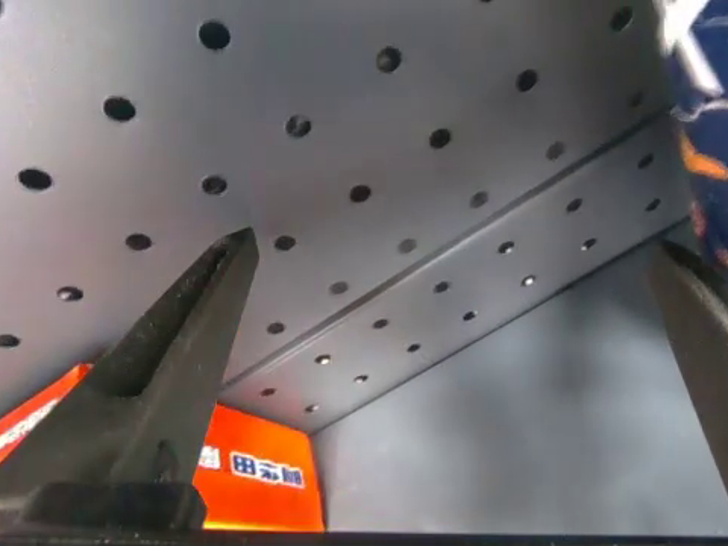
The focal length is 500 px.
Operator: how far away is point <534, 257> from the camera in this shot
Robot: Around 16.3 cm.
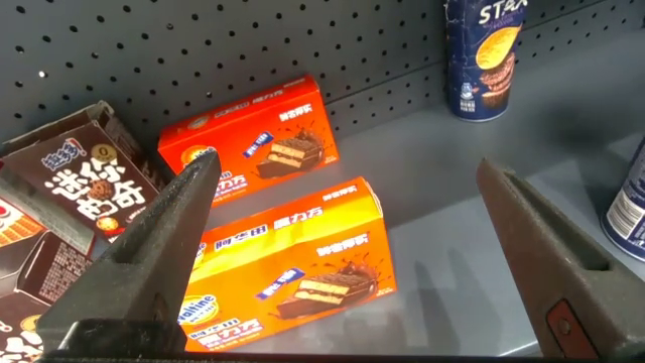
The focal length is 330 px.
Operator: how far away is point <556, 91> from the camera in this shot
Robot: Around 41.3 cm.
